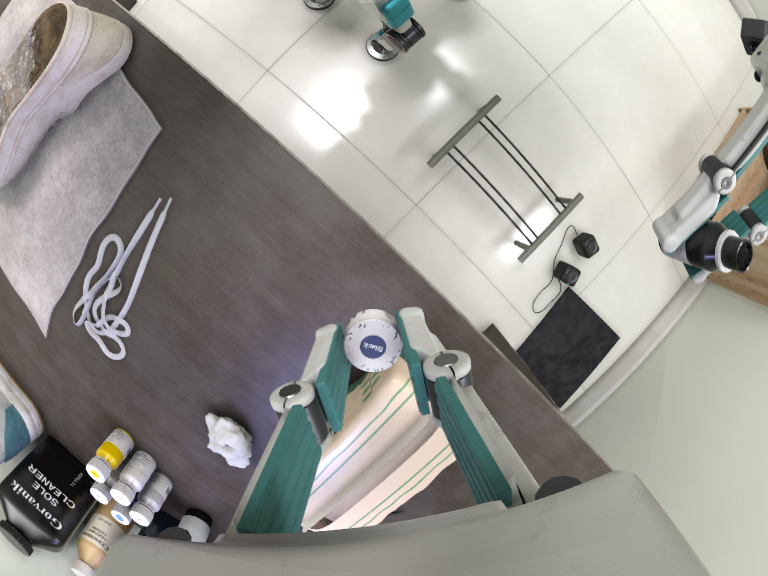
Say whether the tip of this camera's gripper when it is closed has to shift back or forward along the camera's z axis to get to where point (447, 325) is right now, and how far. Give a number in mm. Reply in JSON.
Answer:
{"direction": "forward", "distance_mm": 147}

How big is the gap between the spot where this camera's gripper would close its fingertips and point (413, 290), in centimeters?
14.3

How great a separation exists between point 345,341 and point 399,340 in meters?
0.03

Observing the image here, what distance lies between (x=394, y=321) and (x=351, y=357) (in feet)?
0.09

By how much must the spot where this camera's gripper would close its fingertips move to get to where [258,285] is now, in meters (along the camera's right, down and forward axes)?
(-0.104, -0.033, 0.133)

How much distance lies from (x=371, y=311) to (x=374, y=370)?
0.097 ft

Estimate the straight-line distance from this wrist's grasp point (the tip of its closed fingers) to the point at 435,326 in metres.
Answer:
0.15

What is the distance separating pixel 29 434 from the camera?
316 millimetres

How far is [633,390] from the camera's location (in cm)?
104.2

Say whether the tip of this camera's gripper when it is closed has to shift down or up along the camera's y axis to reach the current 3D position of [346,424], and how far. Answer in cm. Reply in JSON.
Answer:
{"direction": "down", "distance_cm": 7.8}

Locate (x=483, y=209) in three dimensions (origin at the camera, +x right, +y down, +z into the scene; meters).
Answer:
(0.293, -0.231, 1.026)

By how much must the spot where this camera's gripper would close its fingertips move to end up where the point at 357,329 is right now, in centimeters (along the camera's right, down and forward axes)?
(-0.8, -1.1, 0.2)

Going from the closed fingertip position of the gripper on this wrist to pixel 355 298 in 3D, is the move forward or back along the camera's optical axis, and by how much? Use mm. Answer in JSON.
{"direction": "forward", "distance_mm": 138}

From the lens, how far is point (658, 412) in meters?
0.90

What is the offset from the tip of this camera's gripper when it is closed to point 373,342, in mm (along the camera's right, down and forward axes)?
(0, -5, 5)

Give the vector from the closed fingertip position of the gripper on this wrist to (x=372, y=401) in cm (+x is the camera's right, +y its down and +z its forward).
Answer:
(-0.4, 5.5, 9.5)

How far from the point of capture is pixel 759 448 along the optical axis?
20.22 inches

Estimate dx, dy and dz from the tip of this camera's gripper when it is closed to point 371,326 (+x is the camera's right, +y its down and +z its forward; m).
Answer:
(-0.001, -0.013, 0.002)

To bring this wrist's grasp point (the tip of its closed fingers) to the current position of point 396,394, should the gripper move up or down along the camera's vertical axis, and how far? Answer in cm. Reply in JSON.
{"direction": "down", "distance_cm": 4.8}

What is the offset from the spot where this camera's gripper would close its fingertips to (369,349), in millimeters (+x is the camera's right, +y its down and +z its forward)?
(-2, -1, 6)
